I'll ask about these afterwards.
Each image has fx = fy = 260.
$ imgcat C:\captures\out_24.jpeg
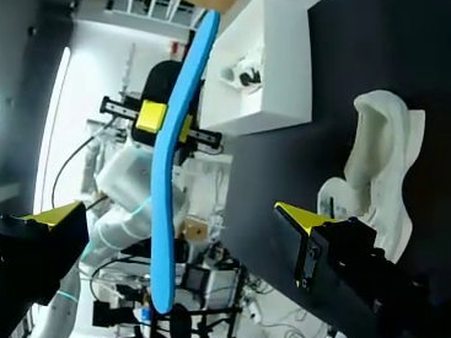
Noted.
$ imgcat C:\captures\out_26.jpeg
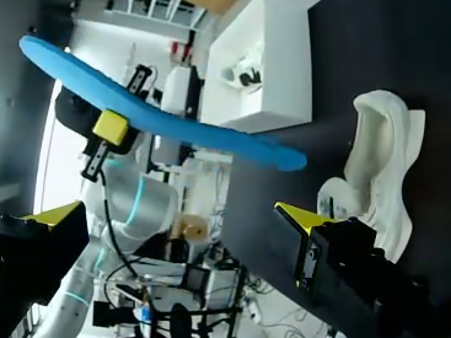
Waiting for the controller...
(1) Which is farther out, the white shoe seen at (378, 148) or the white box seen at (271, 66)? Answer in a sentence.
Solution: The white box is further away.
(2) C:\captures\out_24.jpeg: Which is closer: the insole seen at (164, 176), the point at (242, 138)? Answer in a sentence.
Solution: The insole seen at (164, 176) sits closer.
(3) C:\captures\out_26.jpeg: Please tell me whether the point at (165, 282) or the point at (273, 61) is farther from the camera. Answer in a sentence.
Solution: The point at (165, 282) lies farther out.
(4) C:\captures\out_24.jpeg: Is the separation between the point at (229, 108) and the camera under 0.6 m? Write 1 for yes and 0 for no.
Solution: 0
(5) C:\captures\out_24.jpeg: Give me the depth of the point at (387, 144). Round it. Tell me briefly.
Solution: Around 0.30 m.
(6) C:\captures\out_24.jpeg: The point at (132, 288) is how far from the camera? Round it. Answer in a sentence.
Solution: I'd estimate 2.11 m.
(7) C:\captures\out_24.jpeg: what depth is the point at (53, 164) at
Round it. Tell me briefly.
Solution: Roughly 3.95 m from the viewpoint.
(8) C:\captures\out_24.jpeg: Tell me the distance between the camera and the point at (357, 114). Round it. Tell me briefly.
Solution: Roughly 0.44 m.
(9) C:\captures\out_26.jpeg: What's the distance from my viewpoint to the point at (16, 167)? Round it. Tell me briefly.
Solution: Close to 3.71 m.
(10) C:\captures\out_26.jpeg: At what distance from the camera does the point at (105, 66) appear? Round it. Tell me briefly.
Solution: Around 4.11 m.
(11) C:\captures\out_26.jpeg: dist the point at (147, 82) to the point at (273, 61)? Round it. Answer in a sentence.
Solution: They're about 0.30 m apart.
